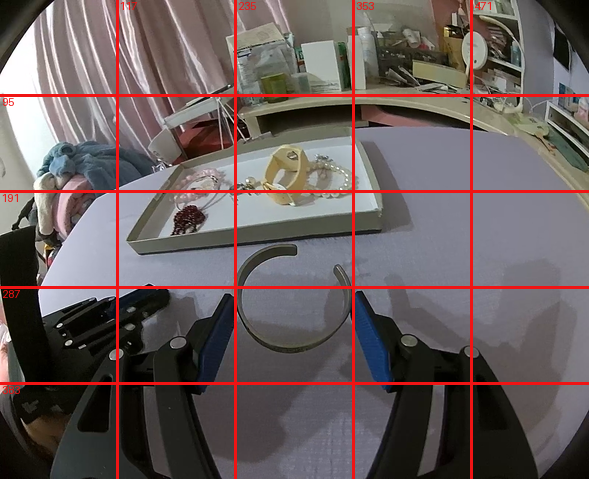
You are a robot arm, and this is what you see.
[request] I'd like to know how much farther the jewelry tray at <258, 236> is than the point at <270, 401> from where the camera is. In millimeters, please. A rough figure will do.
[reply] 86mm
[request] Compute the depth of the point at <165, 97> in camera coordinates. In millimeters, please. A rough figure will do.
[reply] 802mm
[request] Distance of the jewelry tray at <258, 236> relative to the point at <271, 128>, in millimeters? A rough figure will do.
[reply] 597mm
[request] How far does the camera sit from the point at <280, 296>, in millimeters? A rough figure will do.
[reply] 175mm
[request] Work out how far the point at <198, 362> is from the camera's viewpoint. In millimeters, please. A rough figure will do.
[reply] 68mm
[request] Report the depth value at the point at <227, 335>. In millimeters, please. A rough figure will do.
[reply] 99mm
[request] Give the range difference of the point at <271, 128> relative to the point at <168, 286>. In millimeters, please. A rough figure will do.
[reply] 475mm
